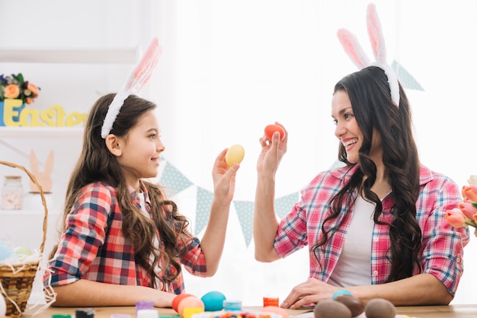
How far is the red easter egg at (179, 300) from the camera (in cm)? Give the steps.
Edges: (173, 309), (189, 293)
Real size ≈ 4.7 cm
Size in pixels = sqrt((189 - 173)^2 + (309 - 293)^2) = 23 px
Focal length ≈ 560 px
Distance from the camera = focal length * real size / size in pixels = 560 * 4.7 / 23 = 114.4 cm
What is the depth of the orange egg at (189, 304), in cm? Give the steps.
Edges: (177, 310), (203, 304)
Real size ≈ 5.5 cm
Size in pixels = sqrt((203 - 177)^2 + (310 - 304)^2) = 27 px
Distance from the camera = focal length * real size / size in pixels = 560 * 5.5 / 27 = 114.1 cm
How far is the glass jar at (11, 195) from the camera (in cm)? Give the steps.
Edges: (14, 175), (10, 210)
Real size ≈ 15.5 cm
Size in pixels = sqrt((14 - 10)^2 + (210 - 175)^2) = 35 px
Distance from the camera = focal length * real size / size in pixels = 560 * 15.5 / 35 = 248.0 cm
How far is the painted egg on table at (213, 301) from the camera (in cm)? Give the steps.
Edges: (200, 299), (226, 299)
Real size ≈ 5.2 cm
Size in pixels = 226 - 200 = 26 px
Distance from the camera = focal length * real size / size in pixels = 560 * 5.2 / 26 = 112.0 cm
